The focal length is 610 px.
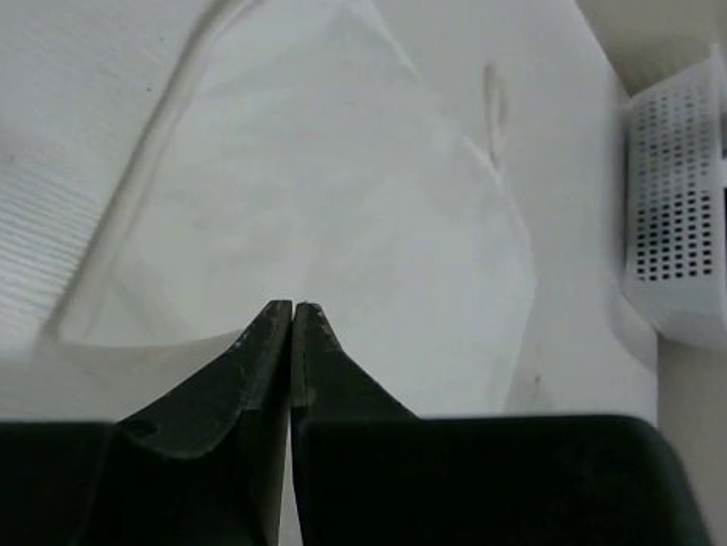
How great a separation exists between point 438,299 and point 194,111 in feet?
0.690

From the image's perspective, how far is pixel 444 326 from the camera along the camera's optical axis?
40.7 cm

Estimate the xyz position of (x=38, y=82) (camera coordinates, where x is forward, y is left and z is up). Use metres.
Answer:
(0.201, 0.114, 0.067)

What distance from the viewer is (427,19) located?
41.5 centimetres

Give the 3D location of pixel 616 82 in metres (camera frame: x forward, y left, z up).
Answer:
(0.777, -0.315, 0.239)

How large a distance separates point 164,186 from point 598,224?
54.7 centimetres

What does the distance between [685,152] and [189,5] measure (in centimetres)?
64.2

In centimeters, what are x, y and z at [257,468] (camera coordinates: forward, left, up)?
(7.9, 1.4, -2.5)

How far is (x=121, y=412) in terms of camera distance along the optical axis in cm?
22.1

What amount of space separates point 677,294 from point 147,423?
0.711m

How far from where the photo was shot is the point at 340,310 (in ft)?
1.059

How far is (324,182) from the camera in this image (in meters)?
0.319

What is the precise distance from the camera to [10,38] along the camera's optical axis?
0.193 meters

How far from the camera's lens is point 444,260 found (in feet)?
1.353

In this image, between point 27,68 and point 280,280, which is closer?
point 27,68

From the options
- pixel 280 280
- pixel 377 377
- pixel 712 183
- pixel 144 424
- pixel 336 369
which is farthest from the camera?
pixel 712 183

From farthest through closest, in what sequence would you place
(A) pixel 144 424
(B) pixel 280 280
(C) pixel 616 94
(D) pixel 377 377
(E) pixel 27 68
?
(C) pixel 616 94 > (D) pixel 377 377 > (B) pixel 280 280 > (E) pixel 27 68 > (A) pixel 144 424

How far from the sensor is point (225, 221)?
265 mm

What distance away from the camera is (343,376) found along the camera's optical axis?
96 millimetres

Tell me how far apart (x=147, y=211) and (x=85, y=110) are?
44 millimetres

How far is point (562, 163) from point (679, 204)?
0.195 metres

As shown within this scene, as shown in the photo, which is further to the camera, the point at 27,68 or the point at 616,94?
the point at 616,94
